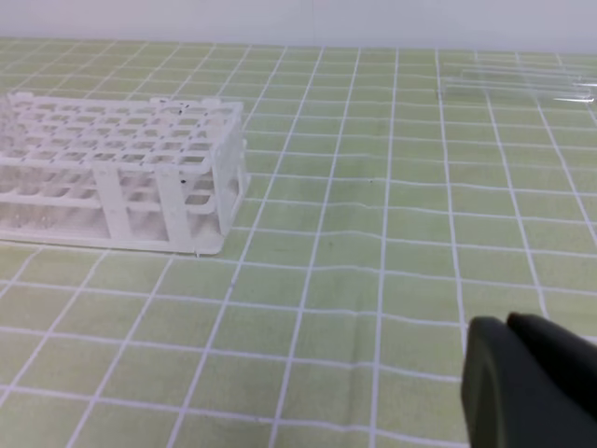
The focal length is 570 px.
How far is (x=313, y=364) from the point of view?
12.12 inches

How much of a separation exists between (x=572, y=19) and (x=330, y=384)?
0.629 m

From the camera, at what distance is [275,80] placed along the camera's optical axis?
665 mm

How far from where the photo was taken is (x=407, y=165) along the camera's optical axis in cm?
48.9

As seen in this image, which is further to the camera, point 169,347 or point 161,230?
point 161,230

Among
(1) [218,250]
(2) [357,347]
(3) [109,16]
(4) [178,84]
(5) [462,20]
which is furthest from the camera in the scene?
(3) [109,16]

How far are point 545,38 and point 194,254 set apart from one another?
0.577 m

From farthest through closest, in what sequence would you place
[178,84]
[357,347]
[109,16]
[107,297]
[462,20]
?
[109,16], [462,20], [178,84], [107,297], [357,347]

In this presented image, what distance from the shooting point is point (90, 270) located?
37.7 cm

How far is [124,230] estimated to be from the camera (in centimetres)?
39.3

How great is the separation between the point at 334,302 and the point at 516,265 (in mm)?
126

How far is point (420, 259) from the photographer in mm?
381

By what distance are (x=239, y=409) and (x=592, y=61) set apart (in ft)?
2.115

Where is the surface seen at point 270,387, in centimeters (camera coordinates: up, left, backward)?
(-7.7, 0.9, -29.5)

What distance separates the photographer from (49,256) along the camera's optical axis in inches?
15.39

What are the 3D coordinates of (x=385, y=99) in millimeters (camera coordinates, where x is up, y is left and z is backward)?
(151, -105, -612)

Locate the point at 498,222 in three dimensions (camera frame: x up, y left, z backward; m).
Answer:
(0.012, -0.153, -0.416)

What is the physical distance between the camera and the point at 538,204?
43.4 centimetres

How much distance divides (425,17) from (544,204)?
39.3 cm

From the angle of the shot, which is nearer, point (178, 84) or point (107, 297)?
point (107, 297)

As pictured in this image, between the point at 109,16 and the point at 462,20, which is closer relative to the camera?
the point at 462,20

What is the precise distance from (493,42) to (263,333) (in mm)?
581

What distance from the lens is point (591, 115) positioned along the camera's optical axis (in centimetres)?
56.5
